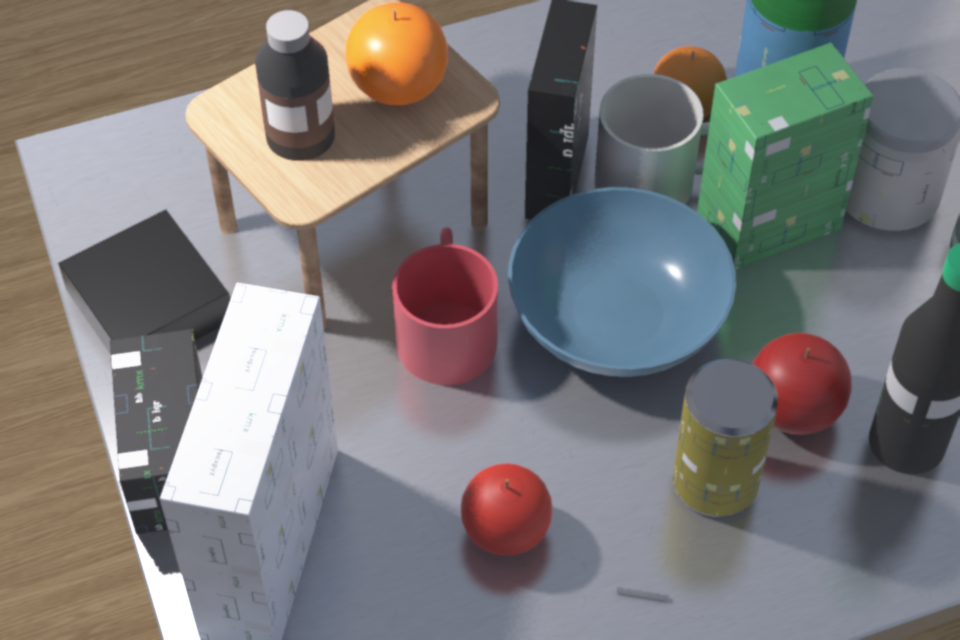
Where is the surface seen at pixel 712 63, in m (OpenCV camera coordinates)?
(0.200, -0.221, 1.614)

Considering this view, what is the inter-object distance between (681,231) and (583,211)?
82 mm

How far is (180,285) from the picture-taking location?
1.498 meters

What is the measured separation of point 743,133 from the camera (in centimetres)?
143.7

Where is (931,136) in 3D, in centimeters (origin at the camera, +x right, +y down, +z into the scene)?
(35.8, -14.6, 148.9)

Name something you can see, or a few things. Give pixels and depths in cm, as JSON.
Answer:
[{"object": "box", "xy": [559, 104], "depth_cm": 146.2}]

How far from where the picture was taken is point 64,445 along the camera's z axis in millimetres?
2324

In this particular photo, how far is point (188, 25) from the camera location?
2.744m

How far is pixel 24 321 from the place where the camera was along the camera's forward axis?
2.434m

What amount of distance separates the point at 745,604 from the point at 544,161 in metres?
0.393

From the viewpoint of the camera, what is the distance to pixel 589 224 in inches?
60.92

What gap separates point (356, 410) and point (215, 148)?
0.231 meters

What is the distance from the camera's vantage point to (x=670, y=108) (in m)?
1.584

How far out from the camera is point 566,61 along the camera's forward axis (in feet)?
4.831

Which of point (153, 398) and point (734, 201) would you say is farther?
point (734, 201)

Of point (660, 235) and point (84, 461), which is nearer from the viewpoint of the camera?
point (660, 235)

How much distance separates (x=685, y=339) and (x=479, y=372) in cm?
16.6

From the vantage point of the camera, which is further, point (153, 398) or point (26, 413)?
point (26, 413)
